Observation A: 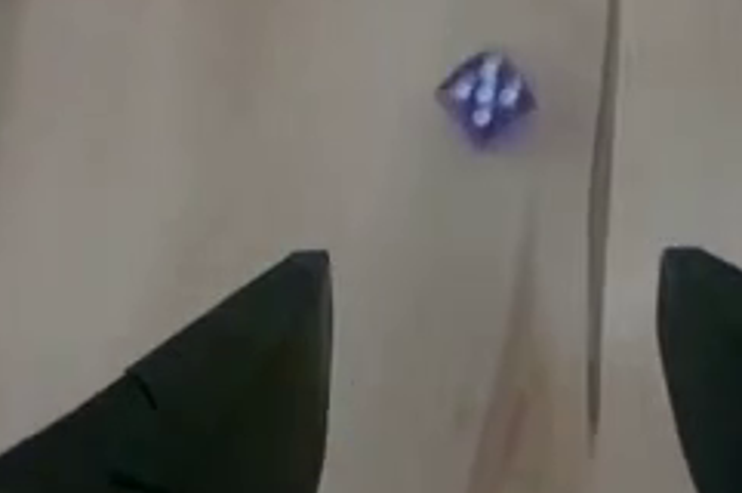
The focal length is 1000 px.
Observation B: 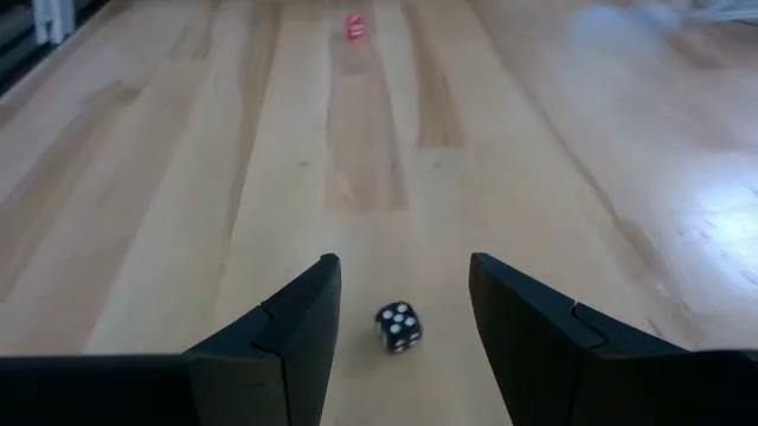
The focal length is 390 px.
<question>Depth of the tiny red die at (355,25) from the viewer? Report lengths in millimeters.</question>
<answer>335 millimetres</answer>
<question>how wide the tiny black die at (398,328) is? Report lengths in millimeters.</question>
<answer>15 millimetres</answer>
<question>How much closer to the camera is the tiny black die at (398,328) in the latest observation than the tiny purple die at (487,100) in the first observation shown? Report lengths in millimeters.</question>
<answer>49 millimetres</answer>
